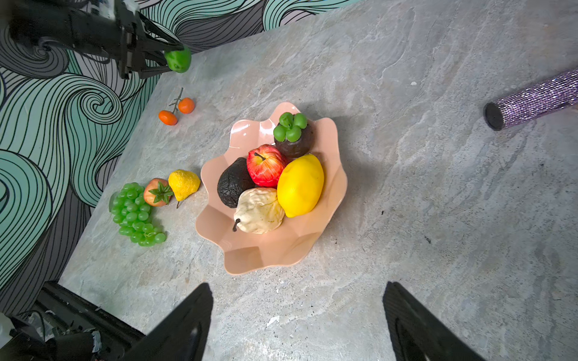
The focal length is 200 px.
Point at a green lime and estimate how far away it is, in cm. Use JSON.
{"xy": [178, 59], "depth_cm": 40.7}
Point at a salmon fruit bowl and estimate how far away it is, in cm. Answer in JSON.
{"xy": [265, 259], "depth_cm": 27.3}
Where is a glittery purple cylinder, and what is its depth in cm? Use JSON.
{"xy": [531, 100], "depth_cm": 23.2}
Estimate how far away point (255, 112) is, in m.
0.462
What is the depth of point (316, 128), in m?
0.316
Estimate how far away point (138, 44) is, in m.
0.343
